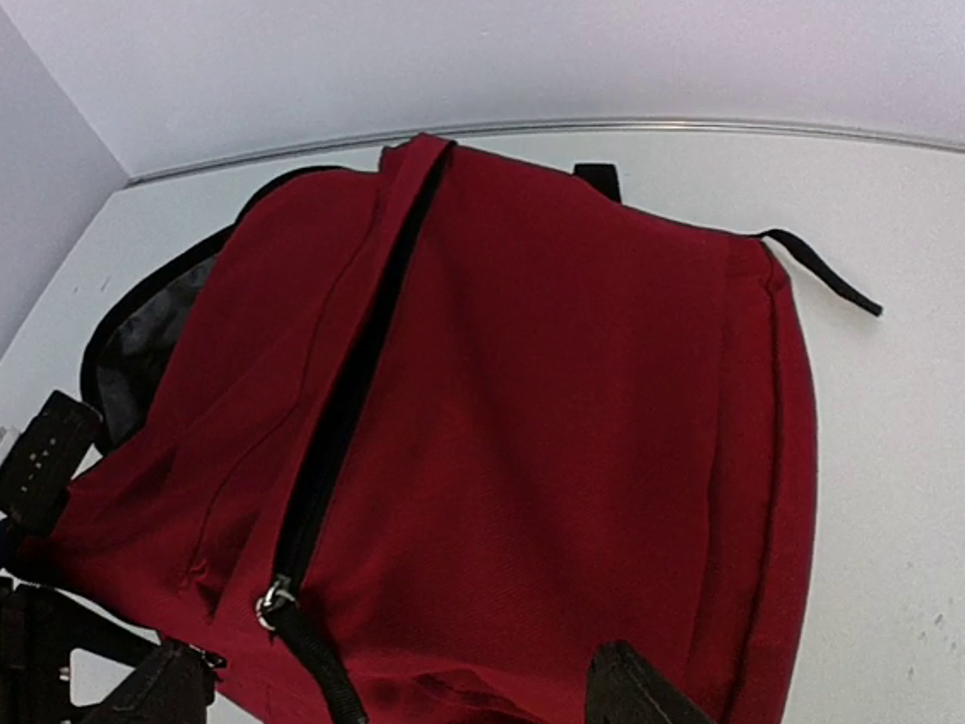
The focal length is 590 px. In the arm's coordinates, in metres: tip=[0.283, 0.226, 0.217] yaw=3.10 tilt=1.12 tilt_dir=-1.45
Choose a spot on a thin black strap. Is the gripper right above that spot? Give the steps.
Thin black strap: at (820, 271)
Spot straight below the gripper: (505, 702)
Error right in the picture ≈ 0.231 m
Error up in the picture ≈ 0.240 m
Picture right, in the arm's axes = (cos(yaw), sin(yaw)) = (cos(3.10), sin(3.10)) = (-0.999, 0.042)
Picture up, in the arm's axes = (-sin(yaw), cos(yaw)) = (-0.042, -0.999)
Move = error right × picture right + error up × picture up = 0.231 × (-0.999, 0.042) + 0.240 × (-0.042, -0.999) = (-0.241, -0.230) m
Goal = tip + move = (0.283, 0.226) + (-0.241, -0.230) = (0.042, -0.004) m
Length of the move = √((-0.241)² + (-0.230)²) = 0.333 m
Lined up (within 0.02 m)? 0.333 ≥ 0.02, so no
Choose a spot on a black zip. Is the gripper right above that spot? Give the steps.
Black zip: at (341, 411)
Spot straight below the gripper: (505, 702)
Error right in the picture ≈ -0.040 m
Error up in the picture ≈ 0.091 m
Picture right, in the arm's axes = (cos(yaw), sin(yaw)) = (cos(3.10), sin(3.10)) = (-0.999, 0.042)
Picture up, in the arm's axes = (-sin(yaw), cos(yaw)) = (-0.042, -0.999)
Move = error right × picture right + error up × picture up = -0.040 × (-0.999, 0.042) + 0.091 × (-0.042, -0.999) = (0.036, -0.093) m
Goal = tip + move = (0.283, 0.226) + (0.036, -0.093) = (0.319, 0.133) m
Length of the move = √(0.036² + (-0.093)²) = 0.100 m
Lined up (within 0.02 m)? 0.100 ≥ 0.02, so no
